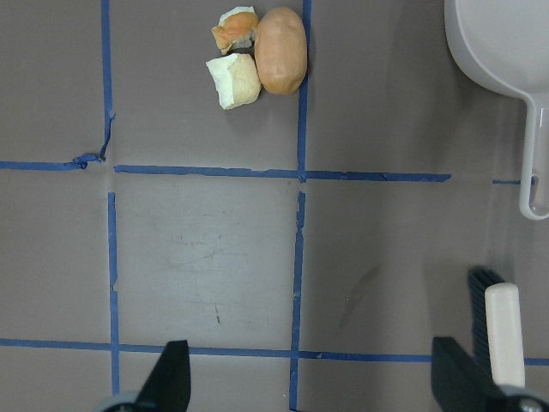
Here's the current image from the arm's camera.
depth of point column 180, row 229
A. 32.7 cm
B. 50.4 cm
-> B.
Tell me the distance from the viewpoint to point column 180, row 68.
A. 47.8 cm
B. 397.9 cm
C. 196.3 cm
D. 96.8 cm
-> A.
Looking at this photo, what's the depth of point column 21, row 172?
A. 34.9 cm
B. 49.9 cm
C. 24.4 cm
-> B.
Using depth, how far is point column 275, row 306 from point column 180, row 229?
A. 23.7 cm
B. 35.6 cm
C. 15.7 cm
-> C.
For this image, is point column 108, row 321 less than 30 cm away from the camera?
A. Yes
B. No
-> B.
